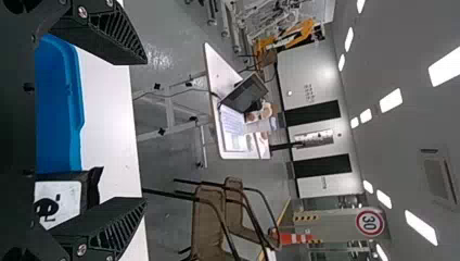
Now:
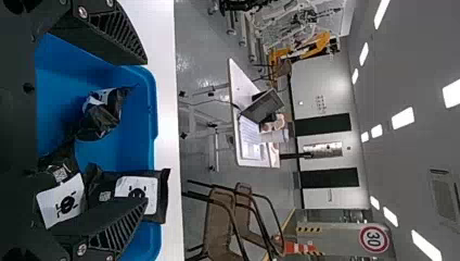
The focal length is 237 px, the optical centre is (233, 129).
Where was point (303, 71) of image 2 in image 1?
[289, 59]
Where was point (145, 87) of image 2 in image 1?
[62, 59]
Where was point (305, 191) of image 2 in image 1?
[299, 181]
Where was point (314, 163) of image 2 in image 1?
[306, 152]
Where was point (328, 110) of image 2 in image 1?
[317, 98]
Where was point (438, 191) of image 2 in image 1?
[429, 171]
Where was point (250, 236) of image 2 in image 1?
[243, 232]
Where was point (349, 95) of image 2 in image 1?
[337, 82]
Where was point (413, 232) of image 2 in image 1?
[407, 212]
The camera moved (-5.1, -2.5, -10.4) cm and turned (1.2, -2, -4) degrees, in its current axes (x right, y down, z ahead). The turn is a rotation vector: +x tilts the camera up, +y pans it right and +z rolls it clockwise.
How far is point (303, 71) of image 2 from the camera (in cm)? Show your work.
In image 1: (289, 59)
Lens distortion: small
Corrected for the turn = (289, 59) rotated by (-1.2, 2, 4) degrees = (302, 68)
Parallax in y = 68 − 71 = -3 px, too small to triangulate
Depth ≈ 855.5 cm
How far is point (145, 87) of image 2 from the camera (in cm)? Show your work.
In image 1: (62, 59)
Lens distortion: small
Corrected for the turn = (62, 59) rotated by (-1.2, 2, 4) degrees = (80, 55)
Parallax in x = 80 − 145 = -65 px
Pixels from centre = 80 − 233 = -153 px
Depth = (focal length × move right − pixels from centre × move ahead) ÷ parallax = (237 × (-5.1) − (-153) × (-10.4)) ÷ (-65) = (-1208.7 − 1591.2) ÷ (-65) = -2799.9 ÷ (-65) = 43.1 cm
